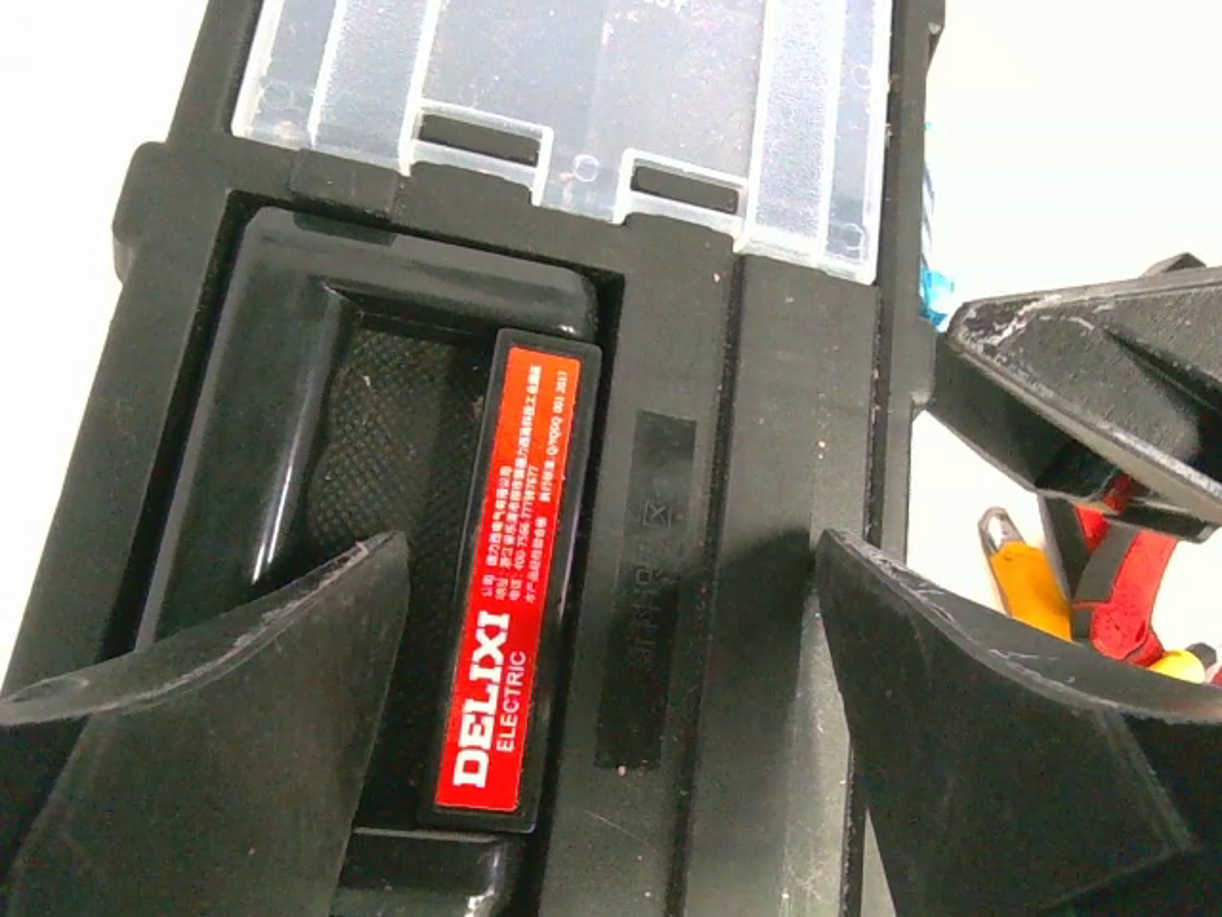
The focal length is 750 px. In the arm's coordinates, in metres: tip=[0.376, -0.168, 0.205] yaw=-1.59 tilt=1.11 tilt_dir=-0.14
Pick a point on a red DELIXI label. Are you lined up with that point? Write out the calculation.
Red DELIXI label: pixel (506, 612)
Spot straight below the gripper: (604, 552)
Gap right in the picture ≈ -0.019 m
Gap up in the picture ≈ -0.011 m
Picture right, in the arm's axes = (cos(yaw), sin(yaw)) = (cos(-1.59), sin(-1.59)) = (-0.019, -1.000)
Picture up, in the arm's axes = (-sin(yaw), cos(yaw)) = (1.000, -0.019)
Move = gap right × picture right + gap up × picture up = -0.019 × (-0.019, -1.000) + (-0.011) × (1.000, -0.019) = (-0.011, 0.019) m
Target = tip + move = (0.376, -0.168) + (-0.011, 0.019) = (0.365, -0.149) m
Length of the move = √((-0.011)² + 0.019²) = 0.022 m
Lined up (within 0.02 m)? 0.022 ≥ 0.02, so no
